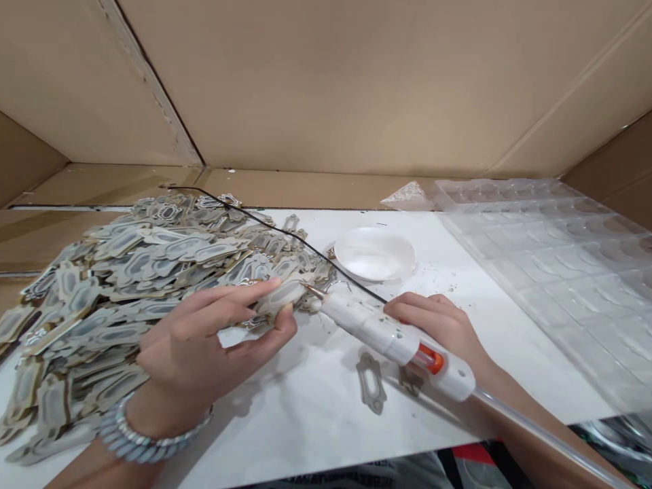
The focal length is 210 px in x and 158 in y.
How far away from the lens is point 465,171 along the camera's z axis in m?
0.526

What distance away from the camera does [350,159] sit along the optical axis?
49.4 centimetres

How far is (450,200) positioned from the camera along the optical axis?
40.4cm

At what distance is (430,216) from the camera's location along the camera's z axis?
42.5 centimetres

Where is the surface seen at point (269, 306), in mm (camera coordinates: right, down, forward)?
(-43, 63, 169)

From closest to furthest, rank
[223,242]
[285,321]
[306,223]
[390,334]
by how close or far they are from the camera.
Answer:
[390,334] < [285,321] < [223,242] < [306,223]

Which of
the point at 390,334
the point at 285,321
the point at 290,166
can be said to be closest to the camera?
the point at 390,334

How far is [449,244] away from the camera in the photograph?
37.2 cm

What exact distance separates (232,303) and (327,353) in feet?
0.576

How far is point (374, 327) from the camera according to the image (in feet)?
0.459

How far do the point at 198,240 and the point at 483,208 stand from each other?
495 mm

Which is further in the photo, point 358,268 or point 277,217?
point 277,217

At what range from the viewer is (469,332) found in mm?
168

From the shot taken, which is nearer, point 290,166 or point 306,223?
point 306,223

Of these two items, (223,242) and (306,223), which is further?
(306,223)

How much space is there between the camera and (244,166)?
1.640 feet

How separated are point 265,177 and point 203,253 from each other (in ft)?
1.090

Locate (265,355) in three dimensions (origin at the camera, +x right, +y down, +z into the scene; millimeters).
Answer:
(-42, 104, 156)

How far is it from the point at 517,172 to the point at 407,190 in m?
0.355

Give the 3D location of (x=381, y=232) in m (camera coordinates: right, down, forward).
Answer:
(0.099, -0.029, 0.374)

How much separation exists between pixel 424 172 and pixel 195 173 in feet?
1.758

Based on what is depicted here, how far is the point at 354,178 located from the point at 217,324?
18.96 inches

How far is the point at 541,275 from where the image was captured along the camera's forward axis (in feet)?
1.034
